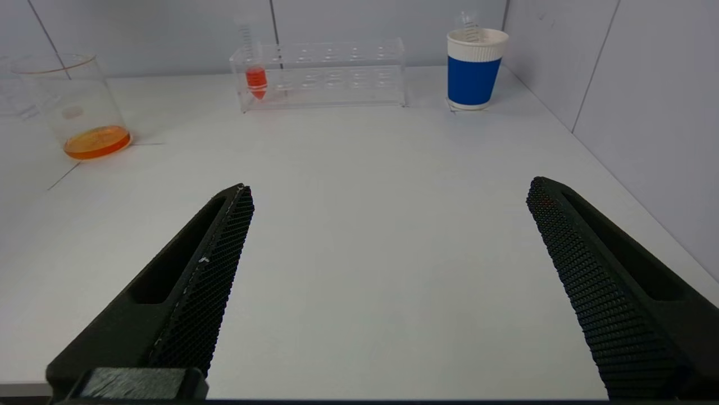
Between the point at x=161, y=348 and the point at x=294, y=106, the greater distance from the camera belongs to the point at x=294, y=106.
Seen from the camera, the point at x=403, y=282 lies at a depth of 274 mm.
Of the pair the point at x=27, y=181 and the point at x=250, y=373, the one farther out is the point at x=27, y=181.
The depth of the point at x=274, y=307 is 261 mm.
